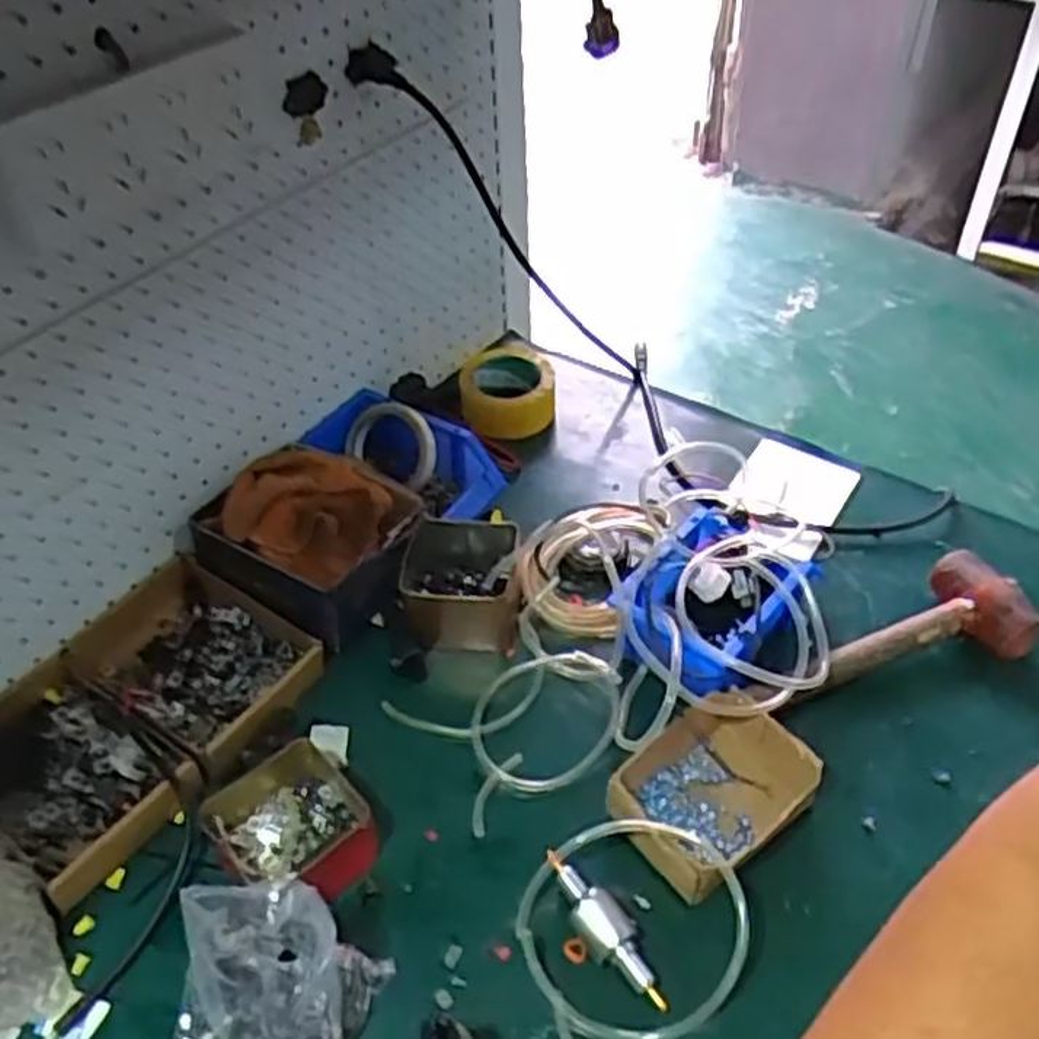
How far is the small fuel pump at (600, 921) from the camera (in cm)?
66.3
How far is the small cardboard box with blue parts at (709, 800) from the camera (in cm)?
72.6
